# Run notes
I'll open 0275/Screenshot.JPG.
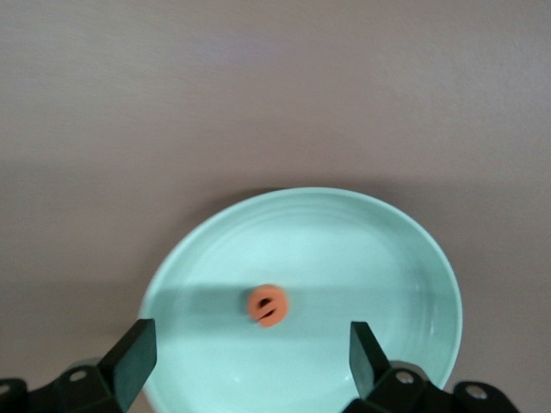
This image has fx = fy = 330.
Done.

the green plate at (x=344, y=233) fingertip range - 3.2 inches
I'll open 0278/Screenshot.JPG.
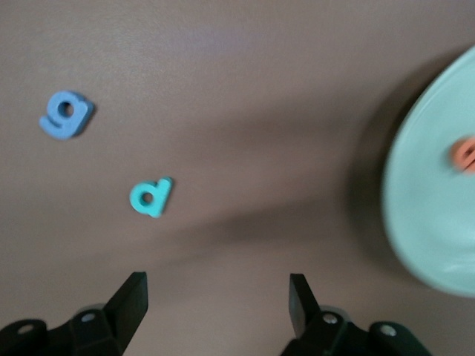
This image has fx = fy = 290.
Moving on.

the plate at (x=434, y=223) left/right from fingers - right: 6.6 inches
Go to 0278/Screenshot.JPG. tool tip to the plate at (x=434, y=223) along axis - 2.5 inches
